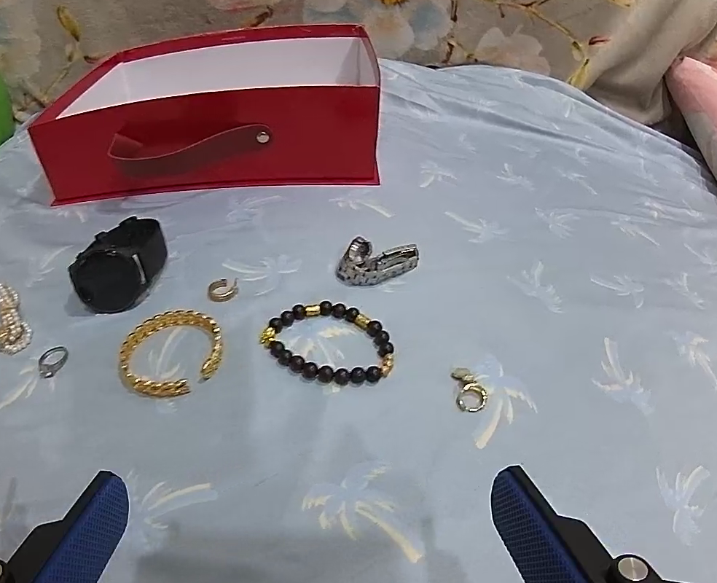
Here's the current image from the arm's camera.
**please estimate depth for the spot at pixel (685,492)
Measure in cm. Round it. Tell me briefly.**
The spot at pixel (685,492) appears at a camera distance of 18 centimeters.

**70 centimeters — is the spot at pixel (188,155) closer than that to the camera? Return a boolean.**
true

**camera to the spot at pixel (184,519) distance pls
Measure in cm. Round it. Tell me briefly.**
The camera sees the spot at pixel (184,519) at a depth of 16 centimeters.

